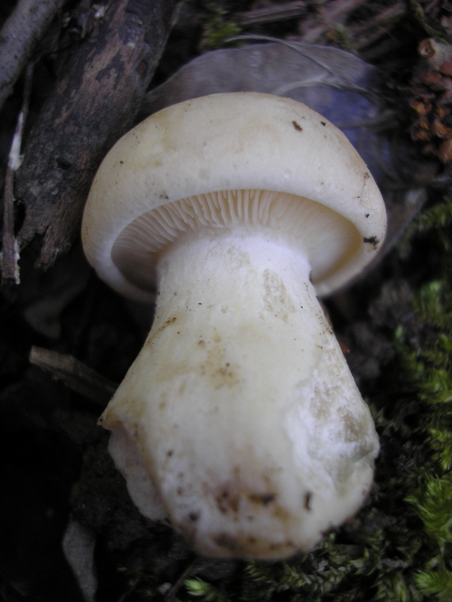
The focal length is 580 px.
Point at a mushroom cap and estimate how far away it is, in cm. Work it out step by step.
Pixel: (231, 189)
Endpoints: (89, 196), (374, 182)
Size in the image = √((374 − 89)² + (196 − 182)²) = 285 px
Physical size ≈ 5.9 cm
Depth = focal length × physical size ÷ size in the image = 580 × 5.9 ÷ 285 = 12.0 cm
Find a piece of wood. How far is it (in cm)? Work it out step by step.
Pixel: (74, 375)
Endpoints: (31, 350), (111, 395)
Size in the image = √((111 − 31)² + (395 − 350)²) = 92 px
Physical size ≈ 2.2 cm
Depth = focal length × physical size ÷ size in the image = 580 × 2.2 ÷ 92 = 13.9 cm
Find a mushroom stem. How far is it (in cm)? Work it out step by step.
Pixel: (243, 401)
Endpoints: (212, 230), (272, 555)
Size in the image = √((272 − 212)² + (555 − 230)²) = 330 px
Physical size ≈ 6.4 cm
Depth = focal length × physical size ÷ size in the image = 580 × 6.4 ÷ 330 = 11.2 cm
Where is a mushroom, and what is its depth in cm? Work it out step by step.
Pixel: (238, 321)
Endpoints: (225, 96), (254, 555)
Size in the image = √((254 − 225)² + (555 − 96)²) = 460 px
Physical size ≈ 9.2 cm
Depth = focal length × physical size ÷ size in the image = 580 × 9.2 ÷ 460 = 11.6 cm
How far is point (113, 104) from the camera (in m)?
0.143
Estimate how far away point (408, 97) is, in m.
0.157
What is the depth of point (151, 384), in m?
0.116
